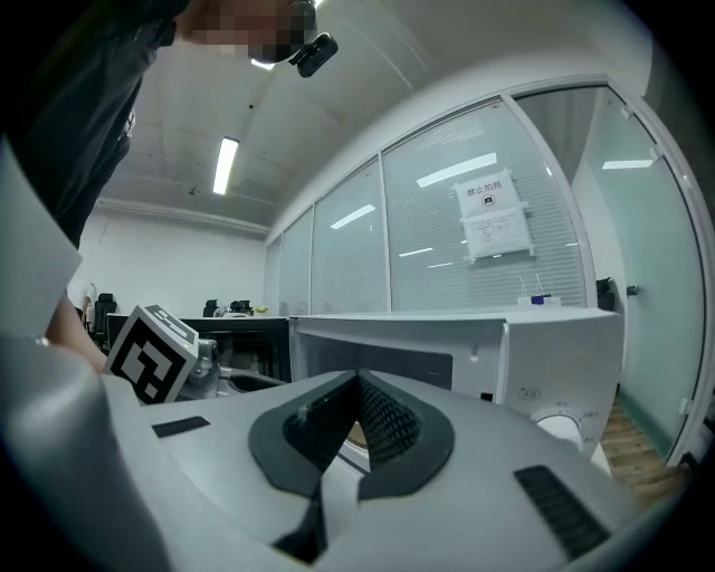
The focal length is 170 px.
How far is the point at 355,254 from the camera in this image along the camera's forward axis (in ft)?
4.608

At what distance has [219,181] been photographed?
1.859 metres

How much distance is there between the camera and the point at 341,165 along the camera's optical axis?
5.487ft

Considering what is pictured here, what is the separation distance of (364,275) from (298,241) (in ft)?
4.667

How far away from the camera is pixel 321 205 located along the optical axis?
1912 mm

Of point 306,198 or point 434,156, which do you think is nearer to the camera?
point 434,156

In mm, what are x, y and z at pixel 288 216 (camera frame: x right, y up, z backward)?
(-1184, 1245, -2633)

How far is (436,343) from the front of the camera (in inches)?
5.55

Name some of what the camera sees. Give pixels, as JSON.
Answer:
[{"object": "control knob", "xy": [563, 430]}]

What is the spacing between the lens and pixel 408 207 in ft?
3.481

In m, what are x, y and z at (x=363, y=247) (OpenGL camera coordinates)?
(0.040, 0.340, -1.348)

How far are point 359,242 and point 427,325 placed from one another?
4.306 feet

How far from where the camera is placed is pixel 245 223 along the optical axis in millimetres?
2980

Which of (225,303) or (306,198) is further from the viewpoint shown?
(225,303)

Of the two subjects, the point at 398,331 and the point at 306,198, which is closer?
the point at 398,331

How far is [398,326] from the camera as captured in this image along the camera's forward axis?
166mm

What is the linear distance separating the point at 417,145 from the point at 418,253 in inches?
33.63

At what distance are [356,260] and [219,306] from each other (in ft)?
10.827
